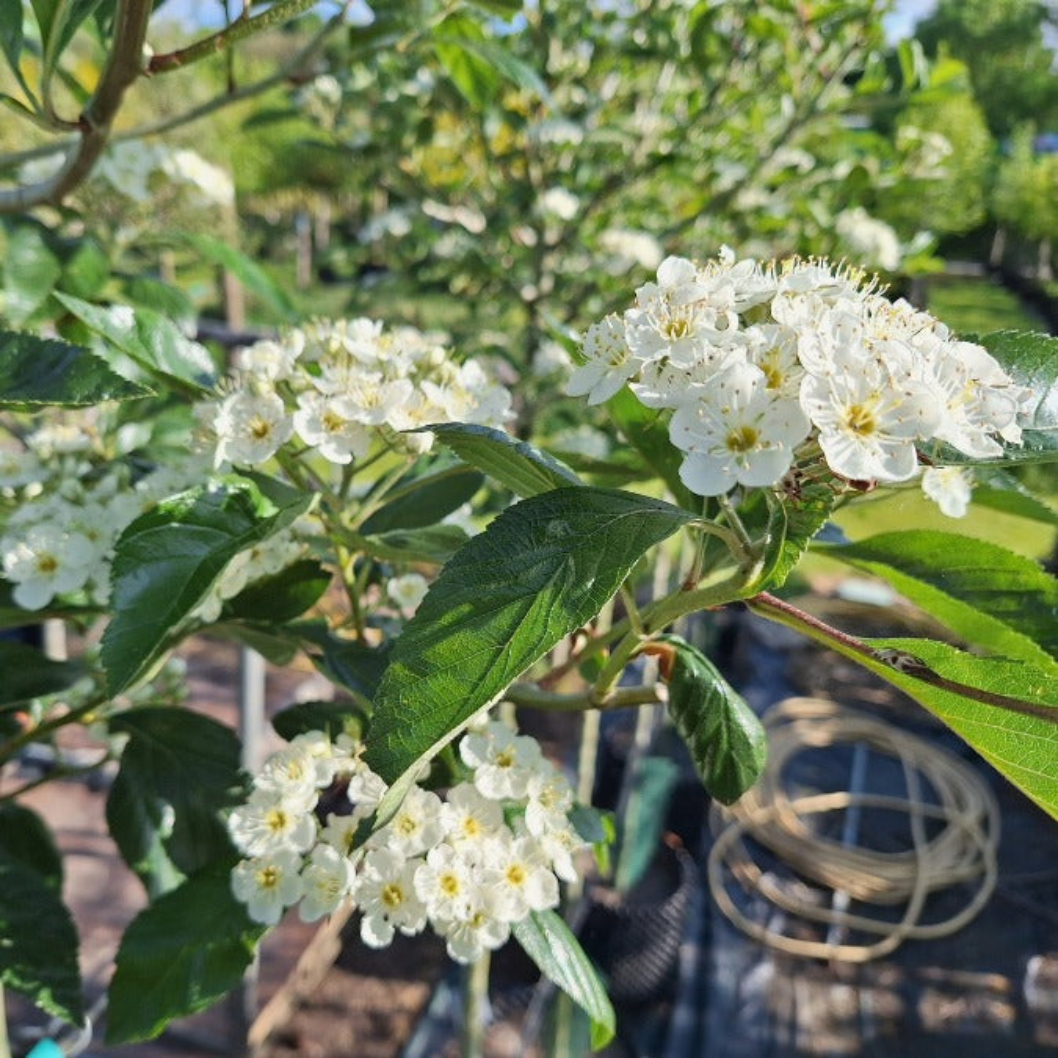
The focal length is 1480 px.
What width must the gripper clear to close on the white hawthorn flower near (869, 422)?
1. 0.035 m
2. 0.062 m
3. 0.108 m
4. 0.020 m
4
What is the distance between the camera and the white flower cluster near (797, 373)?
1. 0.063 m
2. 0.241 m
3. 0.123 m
2
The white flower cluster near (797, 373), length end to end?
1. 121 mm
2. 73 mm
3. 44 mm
2
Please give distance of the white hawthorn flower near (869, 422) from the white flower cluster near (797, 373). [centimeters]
1.6 cm
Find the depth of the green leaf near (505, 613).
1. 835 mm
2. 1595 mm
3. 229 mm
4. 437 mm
3
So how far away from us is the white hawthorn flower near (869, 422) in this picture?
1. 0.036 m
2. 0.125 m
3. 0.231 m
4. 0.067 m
3
